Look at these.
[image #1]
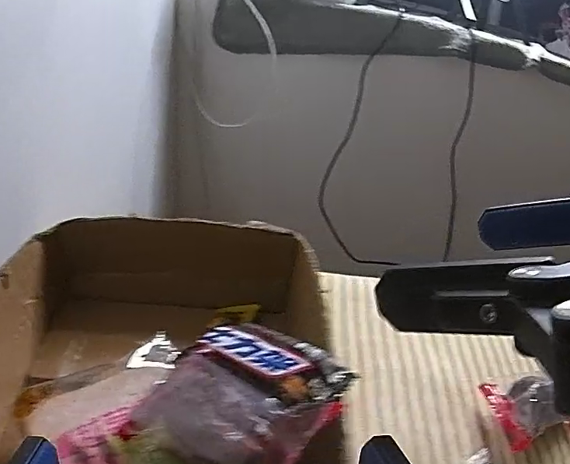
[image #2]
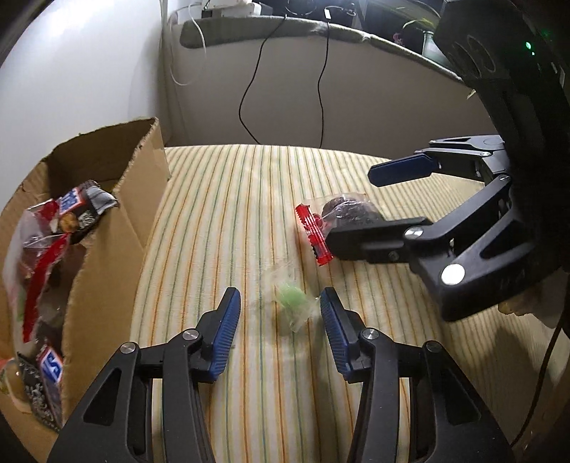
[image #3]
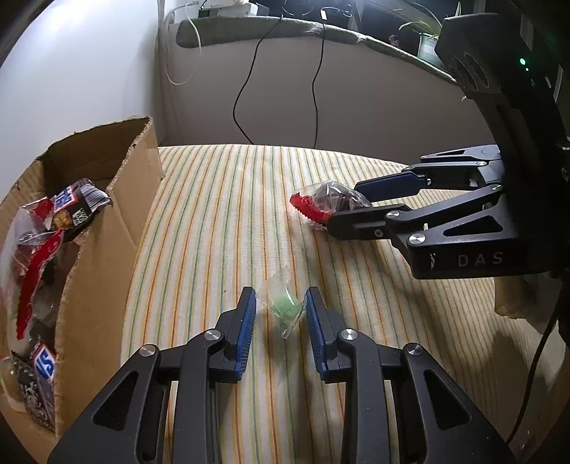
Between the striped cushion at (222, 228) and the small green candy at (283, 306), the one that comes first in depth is the small green candy.
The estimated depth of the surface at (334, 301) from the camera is 0.13 m.
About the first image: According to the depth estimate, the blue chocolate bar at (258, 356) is 0.19 m from the camera.
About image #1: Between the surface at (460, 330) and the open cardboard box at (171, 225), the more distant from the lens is the open cardboard box at (171, 225).
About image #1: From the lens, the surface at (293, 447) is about 0.15 m away.
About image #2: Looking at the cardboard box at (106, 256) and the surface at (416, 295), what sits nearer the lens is the cardboard box at (106, 256).
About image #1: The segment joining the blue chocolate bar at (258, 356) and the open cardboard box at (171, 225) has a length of 0.12 m.
